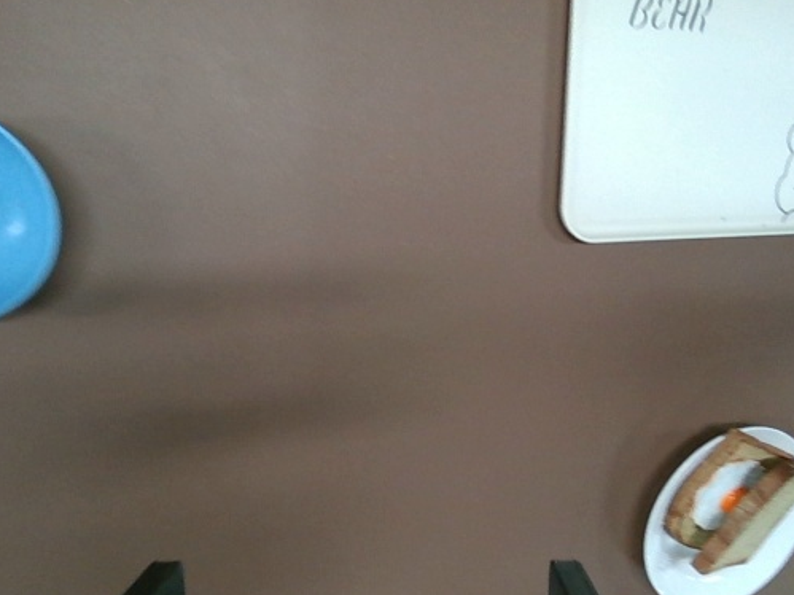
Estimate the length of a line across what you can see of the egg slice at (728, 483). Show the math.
Actual size ≈ 8.3 cm
Edges: (697, 522), (749, 459)
Apparent size = √((749 − 697)² + (522 − 459)²) = 82 px
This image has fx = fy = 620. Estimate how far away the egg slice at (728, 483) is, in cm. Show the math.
Distance = focal length × actual size / apparent size = 620 × 8.3 / 82 = 62.8 cm
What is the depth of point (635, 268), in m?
0.57
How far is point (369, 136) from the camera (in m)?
0.47
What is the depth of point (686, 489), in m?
0.63
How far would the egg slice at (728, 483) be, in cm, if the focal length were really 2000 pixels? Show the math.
Distance = focal length × actual size / apparent size = 2000 × 8.3 / 82 = 202.4 cm
